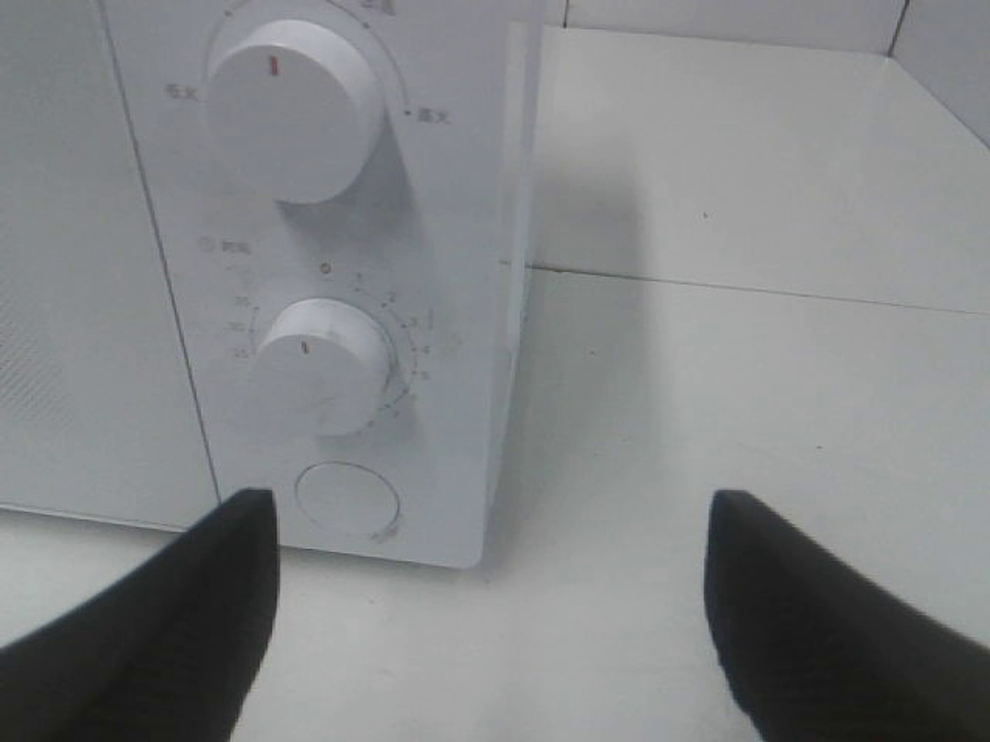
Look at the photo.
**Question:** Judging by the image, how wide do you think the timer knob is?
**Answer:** Approx. 37 mm.

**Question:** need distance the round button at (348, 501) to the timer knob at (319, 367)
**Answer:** Approx. 72 mm.

